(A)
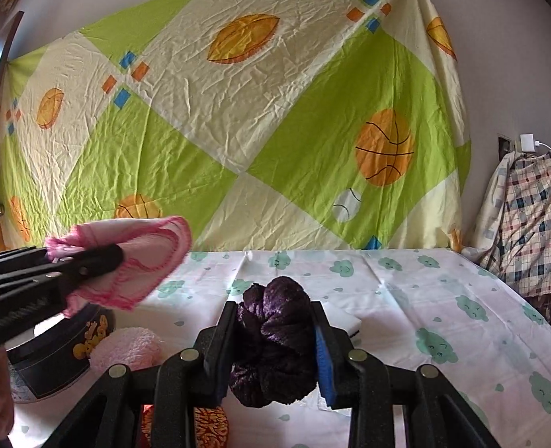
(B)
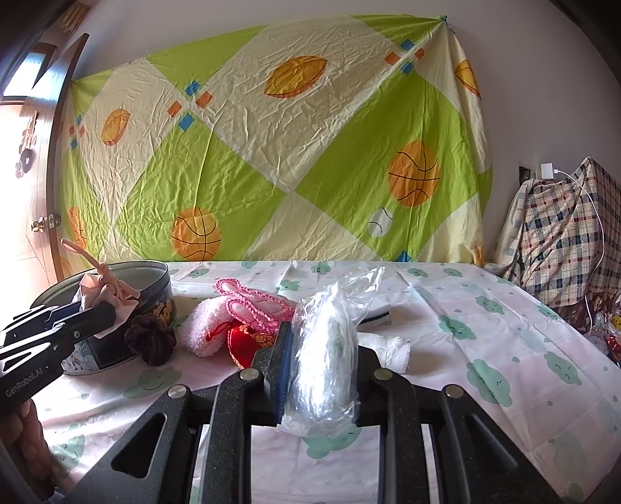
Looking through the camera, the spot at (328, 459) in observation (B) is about 12 cm away.
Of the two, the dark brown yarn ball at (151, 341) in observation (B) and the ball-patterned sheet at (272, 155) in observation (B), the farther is the ball-patterned sheet.
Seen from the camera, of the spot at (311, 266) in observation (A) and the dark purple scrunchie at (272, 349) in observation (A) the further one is the spot at (311, 266) in observation (A).
